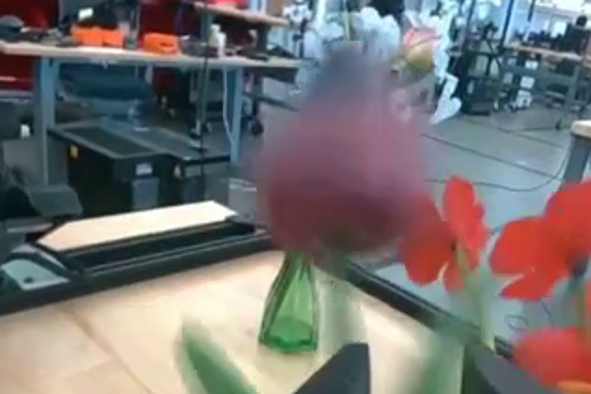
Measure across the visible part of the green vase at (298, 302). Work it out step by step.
Actual size ≈ 5.0 cm
Opposite edges: (266, 302), (318, 302)
Size in the image = 318 - 266 = 52 px
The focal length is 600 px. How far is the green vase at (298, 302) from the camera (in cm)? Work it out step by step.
Distance = focal length * actual size / size in the image = 600 * 5.0 / 52 = 57.7 cm
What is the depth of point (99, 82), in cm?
376.2
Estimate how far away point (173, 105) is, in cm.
454.3
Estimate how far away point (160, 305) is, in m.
0.623
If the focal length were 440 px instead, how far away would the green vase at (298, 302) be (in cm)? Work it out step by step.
Distance = focal length * actual size / size in the image = 440 * 5.0 / 52 = 42.3 cm
